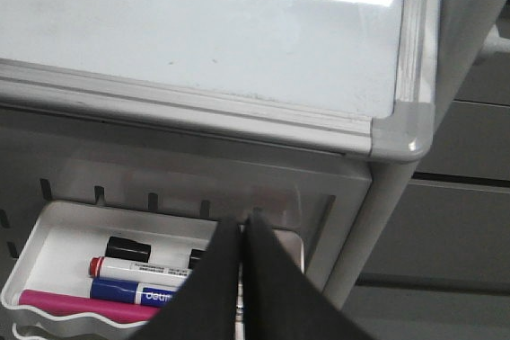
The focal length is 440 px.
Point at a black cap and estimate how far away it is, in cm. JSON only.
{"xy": [128, 248], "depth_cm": 33.3}
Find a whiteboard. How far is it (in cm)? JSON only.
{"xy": [154, 40], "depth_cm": 22.8}
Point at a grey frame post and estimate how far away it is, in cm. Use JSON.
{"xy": [387, 210], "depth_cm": 30.9}
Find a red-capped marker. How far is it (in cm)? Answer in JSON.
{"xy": [136, 267], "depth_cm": 32.2}
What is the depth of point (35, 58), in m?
0.221
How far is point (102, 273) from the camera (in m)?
0.315
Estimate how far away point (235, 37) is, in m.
0.233
